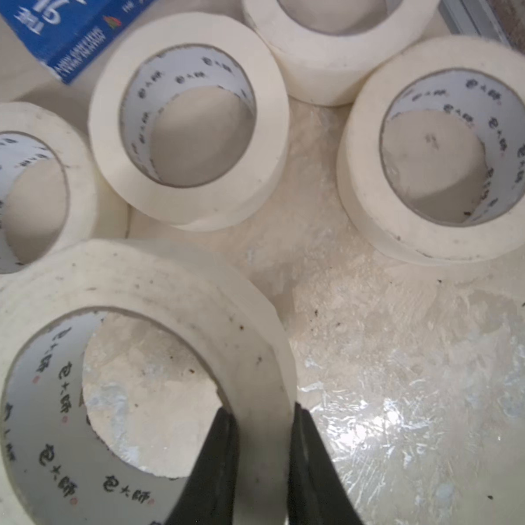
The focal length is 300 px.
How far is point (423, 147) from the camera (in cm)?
19.4
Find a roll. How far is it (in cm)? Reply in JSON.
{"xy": [185, 51], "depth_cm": 17.7}
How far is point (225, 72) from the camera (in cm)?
18.8
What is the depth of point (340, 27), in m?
0.203
